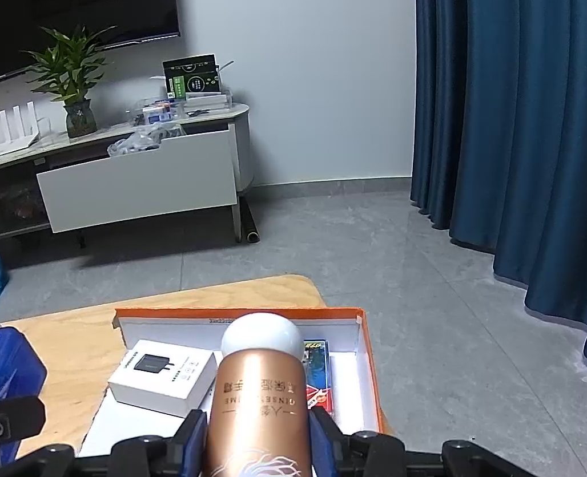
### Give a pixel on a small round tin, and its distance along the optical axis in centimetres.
There isn't a small round tin in this view.

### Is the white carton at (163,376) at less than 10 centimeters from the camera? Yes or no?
no

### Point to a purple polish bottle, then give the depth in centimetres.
I can't tell, because I don't see any purple polish bottle.

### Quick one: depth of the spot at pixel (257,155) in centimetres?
That's 173.4 centimeters.

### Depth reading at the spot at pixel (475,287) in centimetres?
It's 119.2 centimeters away.

